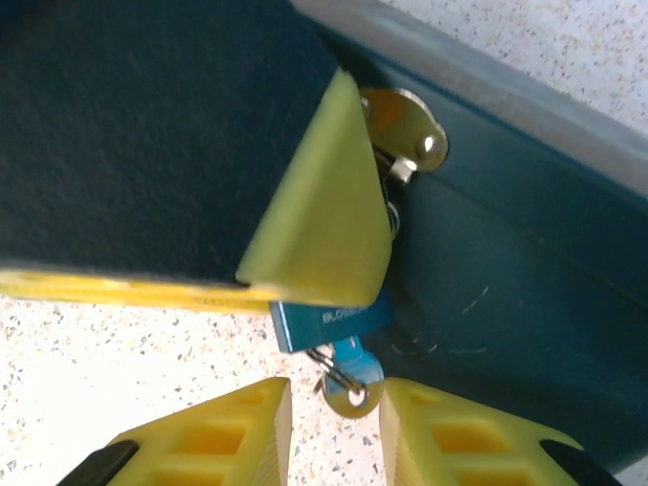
Q: Estimate the camera's range to the tiny thin grey metal key at (x=352, y=387). No need to be exact. Write numbers in words.
A: Eighty-five millimetres.
Q: between the brass hasp at (x=411, y=136) and pixel (x=514, y=25) which is further from camera
A: Pixel (x=514, y=25).
Q: How far is the small blue-bodied padlock at (x=318, y=323) from where the picture was taken? No need to be exact. Write numbers in words.
A: Seventy-seven millimetres.
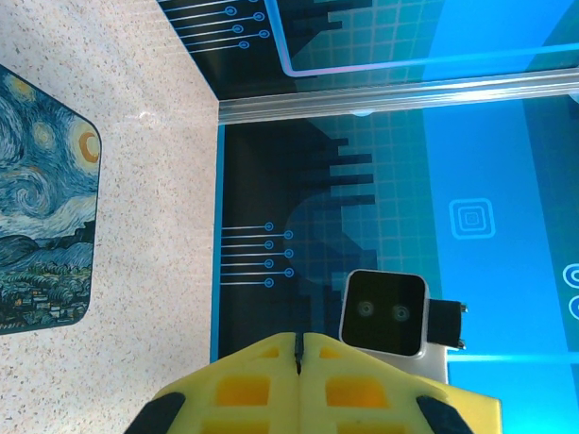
Q: Estimate the camera's range to the starry box at (x=40, y=202). No need to be exact. Write numbers in words.
A: One hundred ninety-seven millimetres.
Q: between pixel (x=524, y=18) and pixel (x=492, y=89) which is further from camera
A: Pixel (x=492, y=89).
Q: How far is pixel (x=31, y=425) from where the picture was taken? No need to be exact. Write numbers in words.
A: Two hundred seventy millimetres.
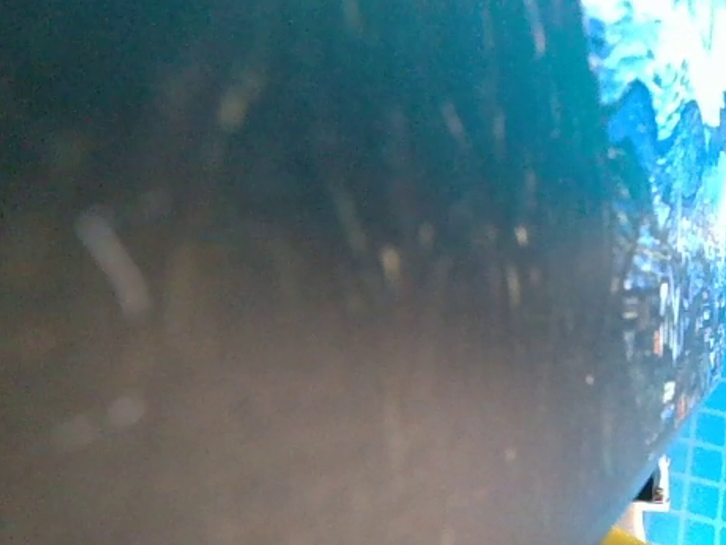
Q: Estimate the camera's range to pixel (x=679, y=454). No need to be exact. Write numbers in words.
A: Six hundred thirty-one millimetres.
Q: How far is pixel (x=665, y=515) from where the picture was taken? No need to be exact. Write numbers in words.
A: Six hundred fourteen millimetres.
